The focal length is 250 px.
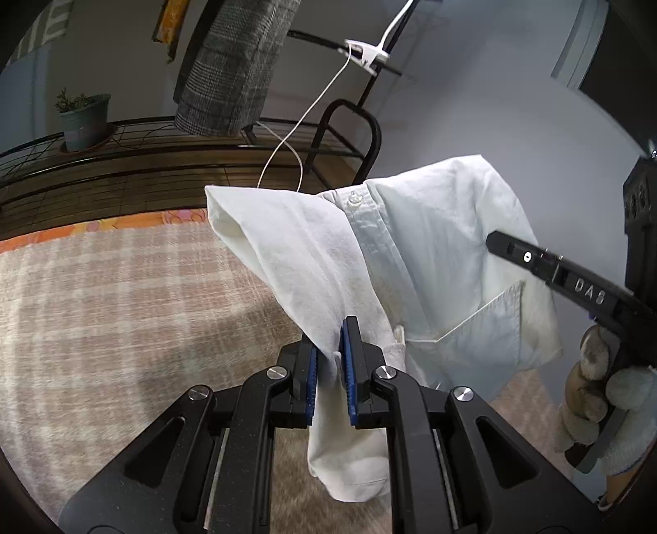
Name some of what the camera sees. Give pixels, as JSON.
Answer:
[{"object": "checked blanket", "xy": [103, 296]}, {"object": "chest pocket", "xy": [481, 329]}]

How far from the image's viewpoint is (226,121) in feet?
1.157

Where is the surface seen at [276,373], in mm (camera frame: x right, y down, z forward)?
(-17, 38, 78)

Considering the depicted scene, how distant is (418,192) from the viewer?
0.176m

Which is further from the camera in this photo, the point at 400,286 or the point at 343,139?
the point at 343,139

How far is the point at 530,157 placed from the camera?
578 millimetres

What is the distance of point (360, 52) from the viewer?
0.438 meters

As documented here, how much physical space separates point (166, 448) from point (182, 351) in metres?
0.124

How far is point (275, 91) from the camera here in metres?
1.019

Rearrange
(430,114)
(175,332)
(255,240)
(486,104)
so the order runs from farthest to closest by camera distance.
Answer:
(430,114)
(486,104)
(175,332)
(255,240)

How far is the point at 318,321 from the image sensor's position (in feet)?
0.359

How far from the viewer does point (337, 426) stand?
0.348 ft

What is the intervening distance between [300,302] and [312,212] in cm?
6.6

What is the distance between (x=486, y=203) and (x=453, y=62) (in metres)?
0.991

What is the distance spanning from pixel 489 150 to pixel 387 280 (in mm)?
842

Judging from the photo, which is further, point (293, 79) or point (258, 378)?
point (293, 79)

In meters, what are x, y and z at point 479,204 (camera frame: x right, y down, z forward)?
(0.117, -0.043, 0.167)

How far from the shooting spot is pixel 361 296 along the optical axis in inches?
5.83
